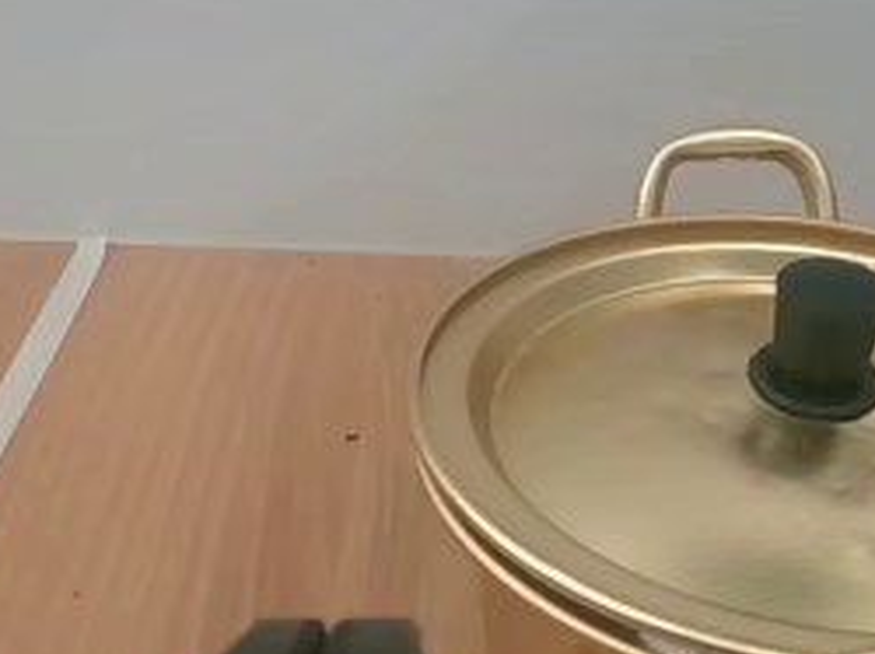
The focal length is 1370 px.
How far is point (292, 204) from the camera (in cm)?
48.8
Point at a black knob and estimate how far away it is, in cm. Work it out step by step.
Pixel: (817, 333)
Edges: (810, 421), (828, 261)
Size in pixels = √((828 − 810)² + (421 − 261)²) = 161 px
Physical size ≈ 3.3 cm
Depth = focal length × physical size / size in pixels = 1370 × 3.3 / 161 = 28.1 cm
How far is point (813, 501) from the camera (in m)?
0.26
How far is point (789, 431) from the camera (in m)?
0.28
